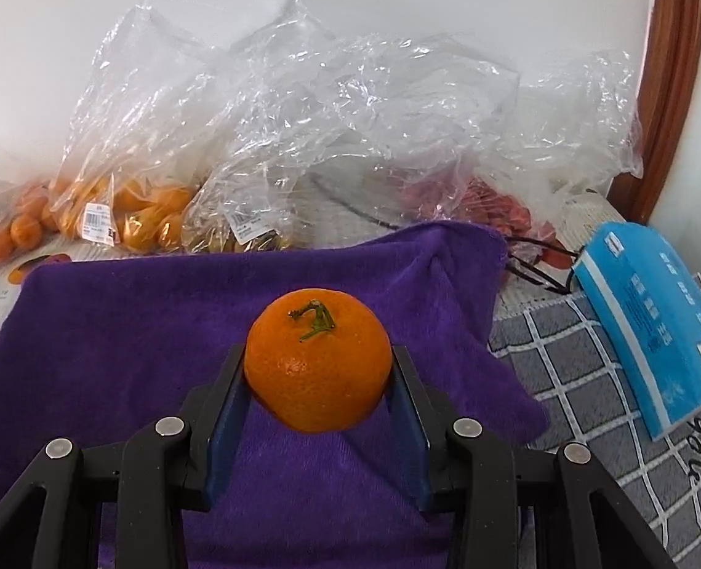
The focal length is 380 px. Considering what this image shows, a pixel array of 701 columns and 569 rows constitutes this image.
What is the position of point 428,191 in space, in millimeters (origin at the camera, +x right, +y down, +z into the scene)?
(60, -70, 278)

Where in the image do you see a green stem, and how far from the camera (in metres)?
[317, 317], 0.099 metres

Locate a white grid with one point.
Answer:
[650,486]

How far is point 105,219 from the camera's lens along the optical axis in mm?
298

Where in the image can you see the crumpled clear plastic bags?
[250,136]

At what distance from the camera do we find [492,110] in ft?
0.661

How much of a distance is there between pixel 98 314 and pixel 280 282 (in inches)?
5.79

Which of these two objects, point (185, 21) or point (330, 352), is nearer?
point (330, 352)

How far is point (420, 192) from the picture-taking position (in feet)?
0.914

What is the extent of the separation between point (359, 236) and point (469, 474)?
0.246 m

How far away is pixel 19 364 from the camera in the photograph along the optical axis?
0.641 feet

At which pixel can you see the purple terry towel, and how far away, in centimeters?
(164, 333), 24.7 centimeters

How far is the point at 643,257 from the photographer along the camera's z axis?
0.213 metres

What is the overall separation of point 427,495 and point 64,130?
48.4 cm

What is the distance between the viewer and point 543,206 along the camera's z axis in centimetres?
33.0

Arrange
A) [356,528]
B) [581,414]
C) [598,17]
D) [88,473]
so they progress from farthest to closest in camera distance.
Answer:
1. [598,17]
2. [581,414]
3. [356,528]
4. [88,473]

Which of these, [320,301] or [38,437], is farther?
[38,437]

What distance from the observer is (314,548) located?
15.8cm

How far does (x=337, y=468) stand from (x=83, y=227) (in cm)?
32.3

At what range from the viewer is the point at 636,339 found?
0.208 metres

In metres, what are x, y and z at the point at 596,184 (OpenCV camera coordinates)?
(0.287, -0.109, 0.361)
